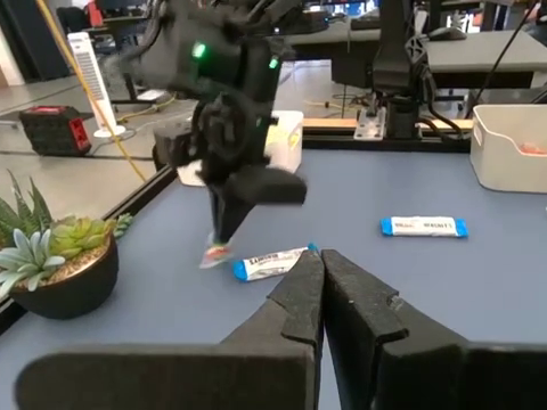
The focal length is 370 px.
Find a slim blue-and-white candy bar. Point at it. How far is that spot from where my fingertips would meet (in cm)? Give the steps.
Where the fingertips would meet: at (321, 273), depth ≈ 11.0 cm
Slim blue-and-white candy bar: at (399, 226), depth ≈ 42.8 cm
Forward = object depth - fingertip depth = 42.8 - 11.0 = 31.8 cm
Right of the fingertips ≈ 12.0 cm
Down from the fingertips ≈ 0.1 cm
Total distance = √(forward² + right² + down²) = √(31.8² + 12.0² + 0.1²) = 34.0 cm
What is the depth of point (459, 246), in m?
0.40
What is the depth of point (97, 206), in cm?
228.2
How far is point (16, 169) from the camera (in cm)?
297.0
